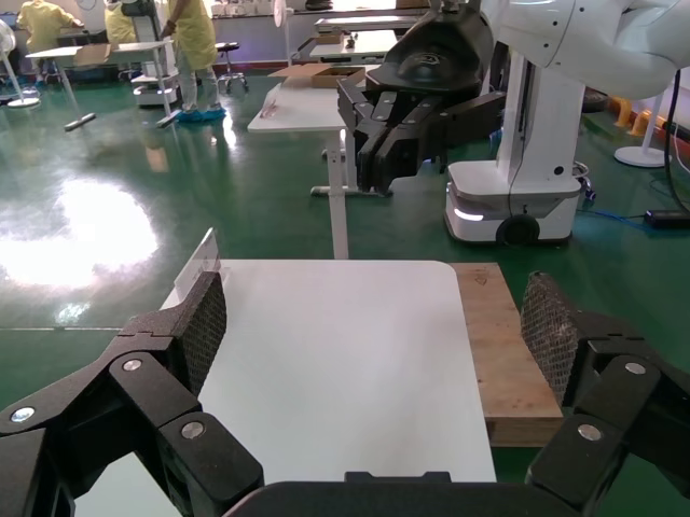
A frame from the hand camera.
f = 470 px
Find any bare tabletop and give the pixel.
=> [341, 354]
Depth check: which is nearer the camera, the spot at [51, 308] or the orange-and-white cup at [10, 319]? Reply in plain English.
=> I'd need a view that shows the orange-and-white cup, and this one doesn't.
